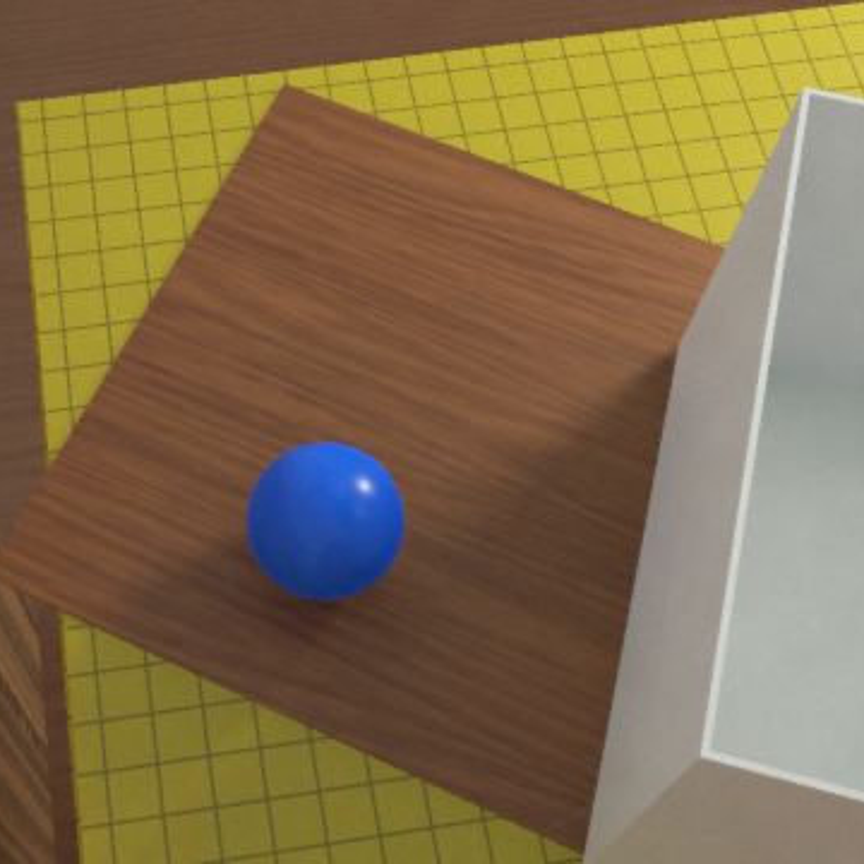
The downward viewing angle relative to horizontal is 63 degrees.
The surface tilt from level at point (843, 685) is 0 degrees.
